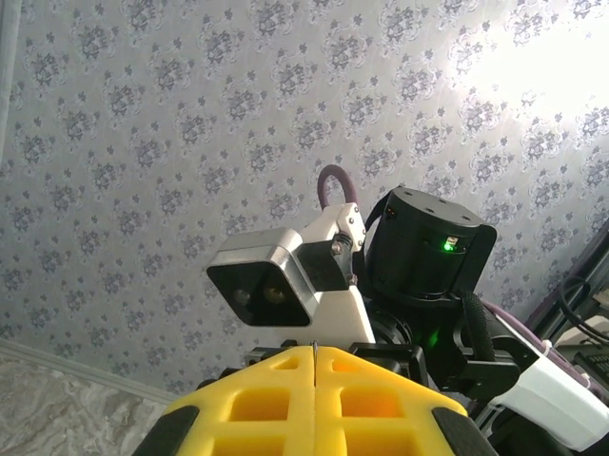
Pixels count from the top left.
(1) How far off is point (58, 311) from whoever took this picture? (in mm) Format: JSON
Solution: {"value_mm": 712}
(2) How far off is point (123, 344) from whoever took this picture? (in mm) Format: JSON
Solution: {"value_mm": 738}
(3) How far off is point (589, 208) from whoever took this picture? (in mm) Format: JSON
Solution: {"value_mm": 632}
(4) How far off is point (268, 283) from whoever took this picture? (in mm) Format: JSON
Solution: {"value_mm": 162}
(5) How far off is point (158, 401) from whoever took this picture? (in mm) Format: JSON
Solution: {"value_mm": 691}
